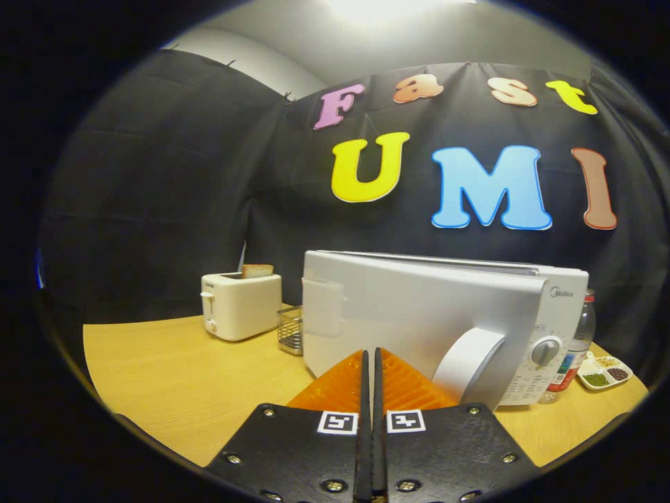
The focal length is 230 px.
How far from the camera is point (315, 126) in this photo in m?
0.923

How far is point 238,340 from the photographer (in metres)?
0.454

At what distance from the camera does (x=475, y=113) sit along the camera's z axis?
0.514 m

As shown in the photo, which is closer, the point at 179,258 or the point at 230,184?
the point at 179,258

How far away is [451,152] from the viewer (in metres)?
0.560

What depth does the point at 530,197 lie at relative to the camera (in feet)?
1.371

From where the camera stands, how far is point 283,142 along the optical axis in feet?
3.297

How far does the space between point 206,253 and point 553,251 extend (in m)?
1.206

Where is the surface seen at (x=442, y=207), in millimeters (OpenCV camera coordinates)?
(292, -145, 573)

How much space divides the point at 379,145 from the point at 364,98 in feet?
1.231

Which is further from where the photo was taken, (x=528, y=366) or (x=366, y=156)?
(x=366, y=156)

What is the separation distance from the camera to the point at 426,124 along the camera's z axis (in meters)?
0.620

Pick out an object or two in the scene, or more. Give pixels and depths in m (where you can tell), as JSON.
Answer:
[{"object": "round dial", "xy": [546, 351], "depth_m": 0.148}, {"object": "small white divided dish", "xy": [605, 373]}, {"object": "pale wooden table", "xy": [185, 377]}, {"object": "cream toaster", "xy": [241, 305], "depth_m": 0.462}, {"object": "curved white handle", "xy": [472, 363]}, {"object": "white microwave", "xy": [422, 308]}]

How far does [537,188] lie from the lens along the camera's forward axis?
403 mm

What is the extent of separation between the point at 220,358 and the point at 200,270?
608 mm

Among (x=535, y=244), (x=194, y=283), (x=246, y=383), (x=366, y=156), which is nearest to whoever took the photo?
(x=246, y=383)

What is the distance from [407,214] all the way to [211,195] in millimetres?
806

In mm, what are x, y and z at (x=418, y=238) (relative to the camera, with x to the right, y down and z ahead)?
(233, -43, 613)
